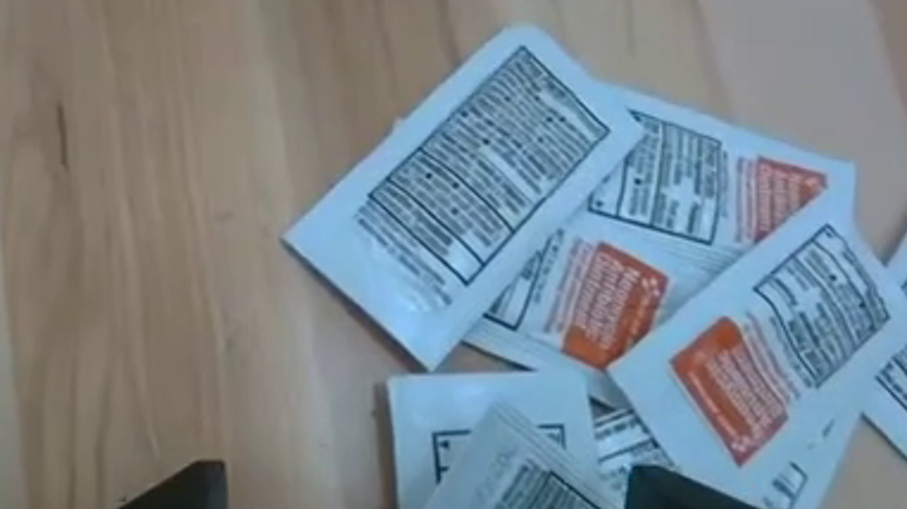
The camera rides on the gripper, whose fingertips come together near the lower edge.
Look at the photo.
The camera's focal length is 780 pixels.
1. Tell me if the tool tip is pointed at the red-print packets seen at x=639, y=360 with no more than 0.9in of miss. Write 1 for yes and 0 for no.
0
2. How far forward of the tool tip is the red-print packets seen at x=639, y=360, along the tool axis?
1.1in
